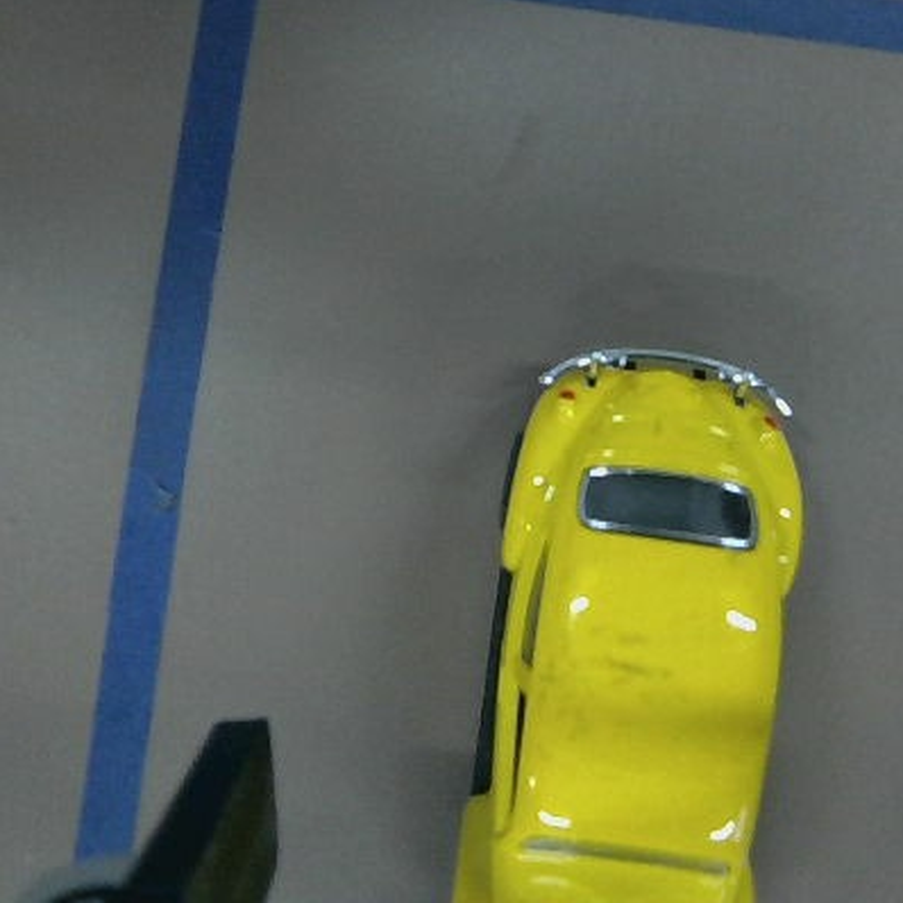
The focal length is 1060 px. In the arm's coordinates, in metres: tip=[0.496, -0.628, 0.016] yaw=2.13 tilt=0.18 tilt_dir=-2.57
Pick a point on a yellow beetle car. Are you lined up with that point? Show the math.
Yellow beetle car: at (652, 493)
Where the gripper would land: (585, 738)
Gap right in the picture ≈ 0.010 m
Gap up in the picture ≈ 0.037 m
Picture right, in the arm's axes = (cos(yaw), sin(yaw)) = (cos(2.13), sin(2.13)) = (-0.531, 0.848)
Picture up, in the arm's axes = (-sin(yaw), cos(yaw)) = (-0.848, -0.531)
Move = gap right · picture right + gap up · picture up = 0.010 · (-0.531, 0.848) + 0.037 · (-0.848, -0.531) = (-0.037, -0.011) m
New position = tip + move = (0.496, -0.628) + (-0.037, -0.011) = (0.459, -0.639) m
Distance to move = √((-0.037)² + (-0.011)²) = 0.039 m
Lined up (within 0.02 m)? 0.039 ≥ 0.02, so no
